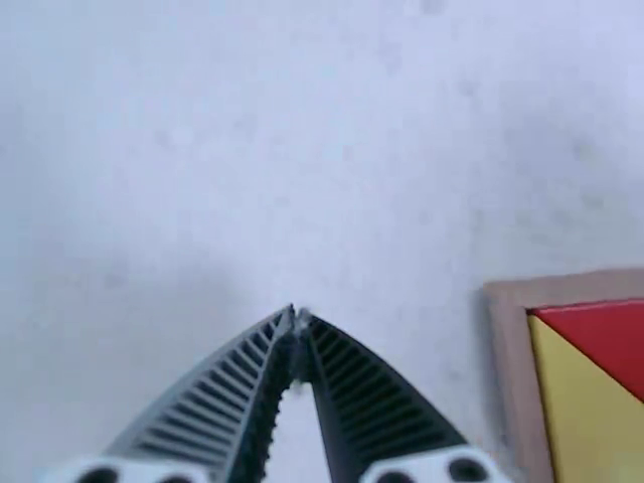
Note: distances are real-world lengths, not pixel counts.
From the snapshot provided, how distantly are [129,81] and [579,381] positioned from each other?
0.563 feet

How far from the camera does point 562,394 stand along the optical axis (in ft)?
0.45

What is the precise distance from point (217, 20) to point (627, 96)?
0.469 feet

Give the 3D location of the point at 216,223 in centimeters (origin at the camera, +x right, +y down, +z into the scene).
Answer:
(-3.1, -0.4, 14.9)

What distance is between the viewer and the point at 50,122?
0.15 metres

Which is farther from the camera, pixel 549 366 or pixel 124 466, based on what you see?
pixel 549 366

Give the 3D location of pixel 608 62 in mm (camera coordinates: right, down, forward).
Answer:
(103, -60, 158)

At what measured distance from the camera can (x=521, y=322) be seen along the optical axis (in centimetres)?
14.0

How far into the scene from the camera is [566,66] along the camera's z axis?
0.16 meters

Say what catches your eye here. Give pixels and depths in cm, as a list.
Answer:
- tray [507,332]: 14.0 cm

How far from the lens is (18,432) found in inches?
5.57

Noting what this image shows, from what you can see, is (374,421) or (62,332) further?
(62,332)

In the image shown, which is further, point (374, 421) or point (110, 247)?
point (110, 247)

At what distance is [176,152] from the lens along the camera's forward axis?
0.496ft

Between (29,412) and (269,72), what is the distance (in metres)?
0.13

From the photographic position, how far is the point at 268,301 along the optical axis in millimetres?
147

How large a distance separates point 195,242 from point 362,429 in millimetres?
83

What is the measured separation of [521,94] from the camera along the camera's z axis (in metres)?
0.16
